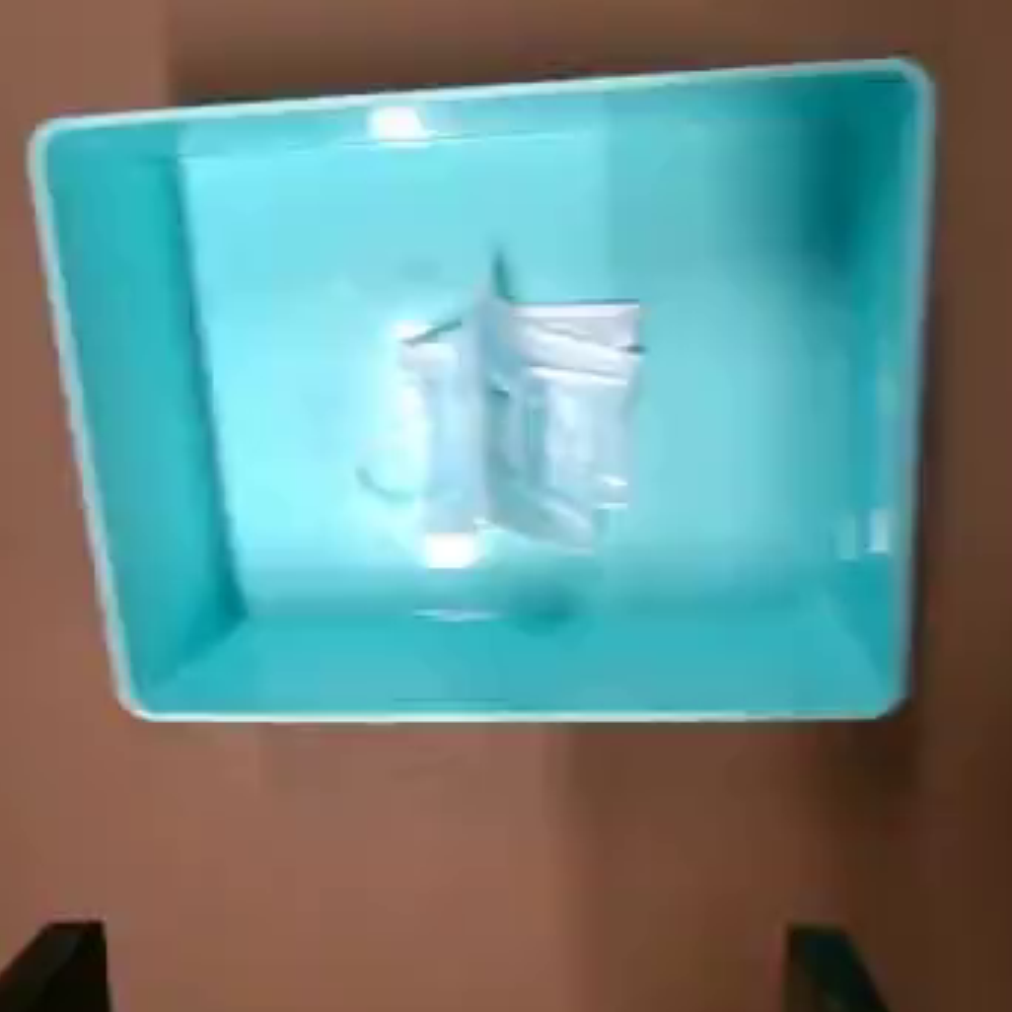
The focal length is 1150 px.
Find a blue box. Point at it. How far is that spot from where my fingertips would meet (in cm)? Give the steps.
Where the fingertips would meet: pixel (453, 945), depth ≈ 15.6 cm
Blue box: pixel (244, 253), depth ≈ 52.0 cm
Forward = object depth - fingertip depth = 52.0 - 15.6 = 36.4 cm
Right of the fingertips ≈ -11.4 cm
Down from the fingertips ≈ -19.6 cm
Straight-line distance = sqrt(forward^2 + right^2 + down^2) = sqrt(36.4^2 + (-11.4)^2 + (-19.6)^2) = 42.9 cm
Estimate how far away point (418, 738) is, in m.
0.587
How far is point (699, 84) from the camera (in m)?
0.403
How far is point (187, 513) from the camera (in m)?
0.532
